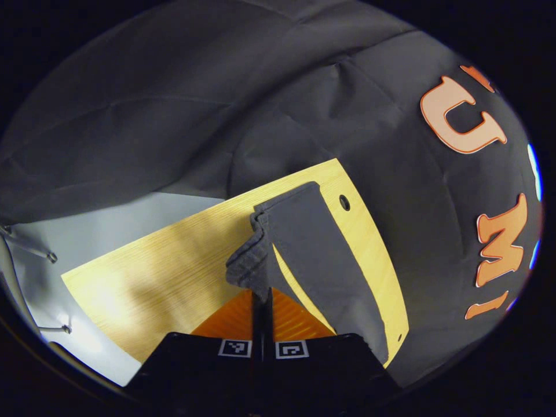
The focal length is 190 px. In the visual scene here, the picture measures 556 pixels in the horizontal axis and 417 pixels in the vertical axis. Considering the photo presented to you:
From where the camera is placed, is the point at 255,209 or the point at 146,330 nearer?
the point at 146,330

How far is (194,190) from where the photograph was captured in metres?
1.013

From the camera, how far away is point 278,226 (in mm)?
340

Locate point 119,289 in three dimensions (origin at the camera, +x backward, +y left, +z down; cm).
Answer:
(-14.6, 19.7, 11.6)

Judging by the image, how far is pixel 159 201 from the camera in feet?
2.964

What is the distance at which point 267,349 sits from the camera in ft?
0.196

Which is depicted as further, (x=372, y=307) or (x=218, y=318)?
(x=372, y=307)

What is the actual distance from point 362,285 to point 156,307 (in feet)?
1.512

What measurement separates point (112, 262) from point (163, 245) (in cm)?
7.9

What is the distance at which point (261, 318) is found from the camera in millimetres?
94

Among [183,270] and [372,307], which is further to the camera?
[372,307]

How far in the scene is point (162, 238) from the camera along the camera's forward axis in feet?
0.695

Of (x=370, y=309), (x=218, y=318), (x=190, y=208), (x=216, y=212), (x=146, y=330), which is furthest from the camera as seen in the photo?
(x=190, y=208)

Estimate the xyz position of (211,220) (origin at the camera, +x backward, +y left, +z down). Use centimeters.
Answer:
(-26.9, 10.1, 2.0)

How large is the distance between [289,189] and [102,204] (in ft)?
3.042

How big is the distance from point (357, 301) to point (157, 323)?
1.361 feet

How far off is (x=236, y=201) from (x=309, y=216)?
0.556ft

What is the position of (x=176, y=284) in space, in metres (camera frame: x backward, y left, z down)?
(-0.199, 0.132, 0.114)

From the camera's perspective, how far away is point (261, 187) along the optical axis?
0.357m

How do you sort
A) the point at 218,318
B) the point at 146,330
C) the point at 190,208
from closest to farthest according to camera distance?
1. the point at 218,318
2. the point at 146,330
3. the point at 190,208

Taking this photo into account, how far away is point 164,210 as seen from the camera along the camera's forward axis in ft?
2.962

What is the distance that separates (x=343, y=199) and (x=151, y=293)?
52.5 centimetres

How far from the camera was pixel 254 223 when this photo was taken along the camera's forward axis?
299 mm
